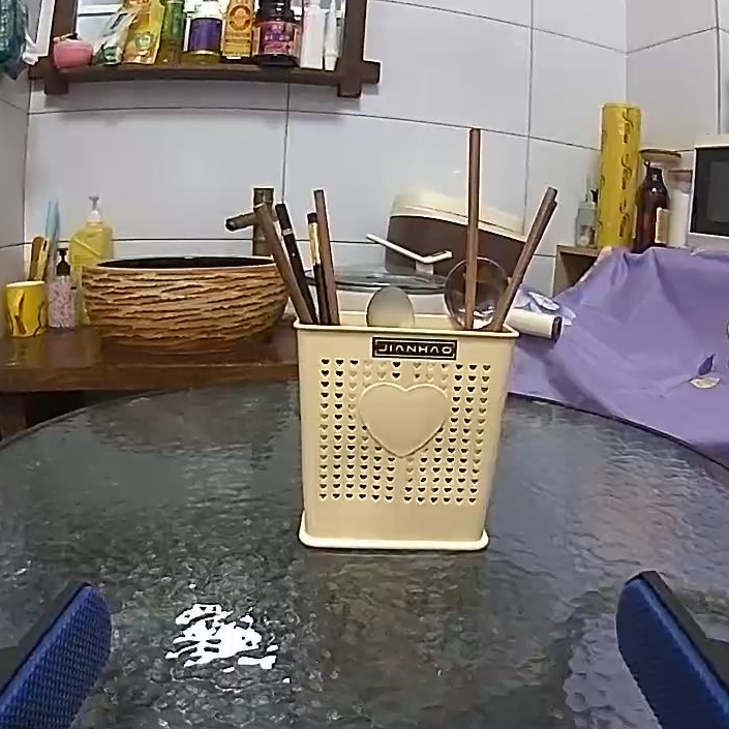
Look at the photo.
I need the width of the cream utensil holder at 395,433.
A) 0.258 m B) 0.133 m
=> B)
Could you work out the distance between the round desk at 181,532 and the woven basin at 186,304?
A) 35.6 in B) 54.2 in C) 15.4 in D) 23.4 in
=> D)
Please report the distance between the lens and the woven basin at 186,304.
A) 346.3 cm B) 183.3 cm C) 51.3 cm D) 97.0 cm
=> D)
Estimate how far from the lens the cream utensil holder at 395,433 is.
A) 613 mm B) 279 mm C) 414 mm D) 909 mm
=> C)
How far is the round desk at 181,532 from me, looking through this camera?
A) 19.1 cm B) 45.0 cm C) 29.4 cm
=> B)
